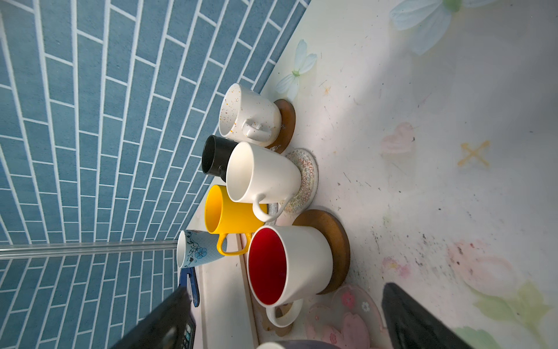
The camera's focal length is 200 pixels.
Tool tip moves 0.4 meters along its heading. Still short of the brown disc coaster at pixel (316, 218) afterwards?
No
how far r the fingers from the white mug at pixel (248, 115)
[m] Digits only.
0.286
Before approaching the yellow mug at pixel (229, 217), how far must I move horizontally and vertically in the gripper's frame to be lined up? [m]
left by 0.088; down by 0.111
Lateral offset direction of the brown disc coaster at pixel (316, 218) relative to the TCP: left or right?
right
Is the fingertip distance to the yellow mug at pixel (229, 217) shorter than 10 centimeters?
No
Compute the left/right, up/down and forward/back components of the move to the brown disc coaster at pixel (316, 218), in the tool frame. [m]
right by 0.051; down by 0.086; forward by 0.172
